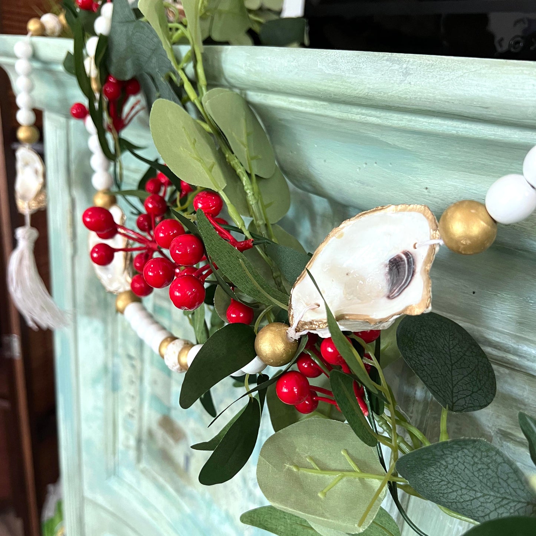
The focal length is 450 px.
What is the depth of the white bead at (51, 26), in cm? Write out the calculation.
Edges: (51, 13), (51, 36)
Physical span: about 2.7 cm
Span in pixels = 36 - 13 = 23 px
Distance = focal length * physical span / span in pixels = 450 * 2.7 / 23 = 52.8 cm
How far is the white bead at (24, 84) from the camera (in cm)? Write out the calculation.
Edges: (15, 84), (33, 84)
Physical span: about 2.0 cm
Span in pixels = 33 - 15 = 18 px
Distance = focal length * physical span / span in pixels = 450 * 2.0 / 18 = 50.0 cm
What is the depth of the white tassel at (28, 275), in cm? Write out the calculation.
Edges: (19, 227), (55, 329)
Physical span: about 14.8 cm
Span in pixels = sqrt((55 - 19)^2 + (329 - 227)^2) = 108 px
Distance = focal length * physical span / span in pixels = 450 * 14.8 / 108 = 61.7 cm
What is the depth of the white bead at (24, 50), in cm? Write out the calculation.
Edges: (13, 49), (33, 49)
Physical span: about 2.0 cm
Span in pixels = 33 - 13 = 20 px
Distance = focal length * physical span / span in pixels = 450 * 2.0 / 20 = 45.0 cm
